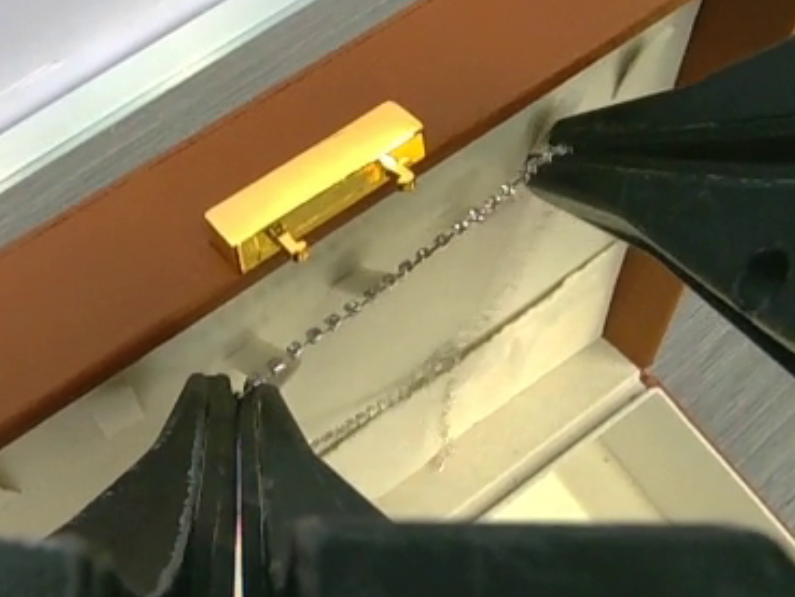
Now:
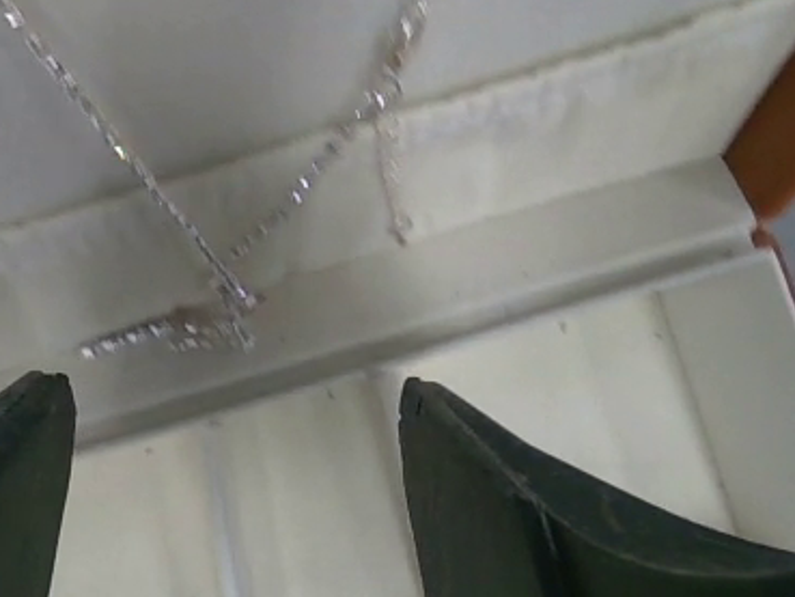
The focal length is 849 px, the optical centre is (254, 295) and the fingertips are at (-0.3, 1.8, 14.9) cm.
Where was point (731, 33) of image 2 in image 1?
[585, 279]
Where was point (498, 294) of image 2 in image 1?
[504, 471]
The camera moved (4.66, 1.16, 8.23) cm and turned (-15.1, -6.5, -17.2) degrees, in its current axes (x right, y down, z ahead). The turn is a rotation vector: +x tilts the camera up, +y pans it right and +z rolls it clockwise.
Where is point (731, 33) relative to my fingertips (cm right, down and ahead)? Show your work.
Match in image 1: (585, 279)
Lens distortion: small
Without the rotation = (585, 279) rotated by (15.1, 6.5, 17.2) degrees = (735, 169)
Disparity in y = 169 - 33 = 136 px
Pixels from centre = 169 - 295 = -126 px
Depth = (focal length * move down - pixels from centre * move ahead) / disparity = (849 * 1.16 - (-126) * 8.23) / 136 = (984.84 - (-1036.98)) / 136 = 2021.82 / 136 = 14.9 cm
Right of the camera: about 8.5 cm
Down from the camera: about -4.7 cm
Offset = (right, down, depth) - fingertips = (8.5, -4.7, 14.9) - (-0.3, 1.8, 14.9) = (8.8, -6.5, 0.0) cm
Between the fingers? no
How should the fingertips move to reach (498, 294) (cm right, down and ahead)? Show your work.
Match in image 1: (504, 471)
Lens distortion: small
Without the rotation = (504, 471) rotated by (15.1, 6.5, 17.2) degrees = (571, 331)
Disparity in x = 571 - 498 = 73 px
Pixels from centre = 571 - 254 = 317 px
Depth = (focal length * move right - pixels from centre * move ahead) / disparity = (849 * 4.66 - 317 * 8.23) / 73 = (3956.34 - 2608.91) / 73 = 1347.43 / 73 = 18.5 cm
Right of the camera = (x - centre x) * depth / focal length = (498 - 254) * 18.5 / 849 = 5.3 cm
Down from the camera = (y - centre y) * depth / focal length = (294 - 295) * 18.5 / 849 = 0.0 cm
Offset = (right, down, depth) - fingertips = (5.3, 0.0, 18.5) - (-0.3, 1.8, 14.9) = (5.6, -1.8, 3.6) cm
Between the fingers? no
